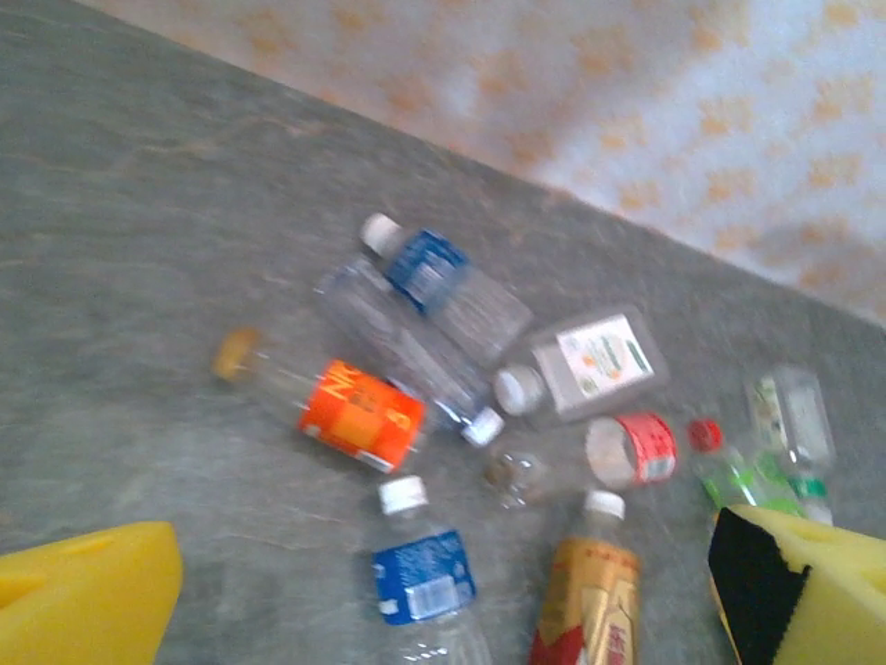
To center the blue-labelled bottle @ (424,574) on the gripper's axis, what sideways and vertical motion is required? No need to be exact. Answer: Go 1 centimeter left and 22 centimeters down.
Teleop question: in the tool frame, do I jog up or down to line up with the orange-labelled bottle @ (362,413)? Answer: The gripper should go down.
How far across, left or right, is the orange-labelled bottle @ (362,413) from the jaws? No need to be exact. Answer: 6 centimeters left or so.
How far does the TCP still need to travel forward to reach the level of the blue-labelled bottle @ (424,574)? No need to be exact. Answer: Still 18 centimeters.
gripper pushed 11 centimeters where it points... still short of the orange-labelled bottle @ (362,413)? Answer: Yes.
